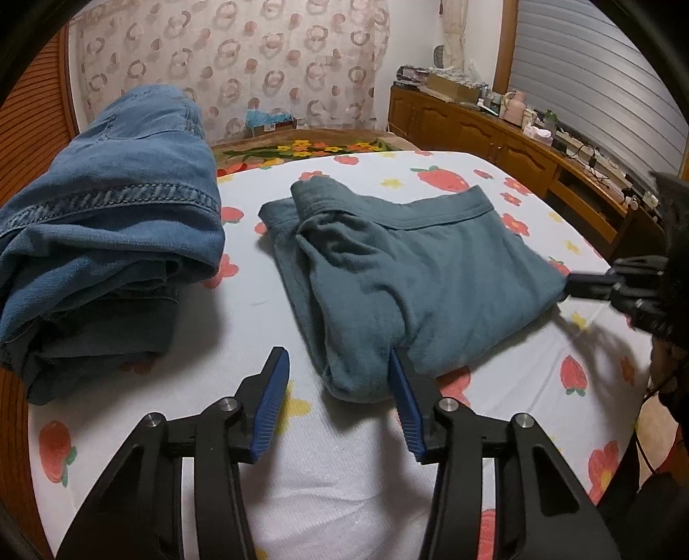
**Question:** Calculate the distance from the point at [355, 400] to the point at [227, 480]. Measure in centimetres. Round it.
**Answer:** Roughly 7 centimeters

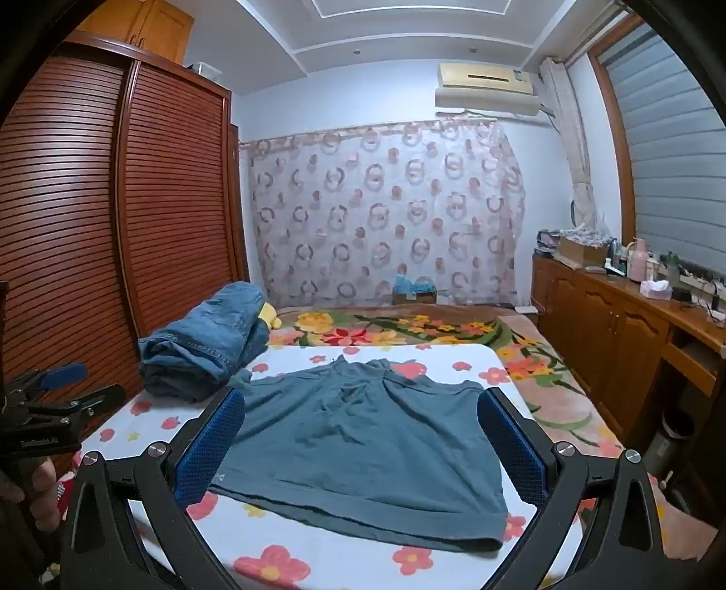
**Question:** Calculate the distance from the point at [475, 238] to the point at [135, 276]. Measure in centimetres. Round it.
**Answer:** Roughly 207 centimeters

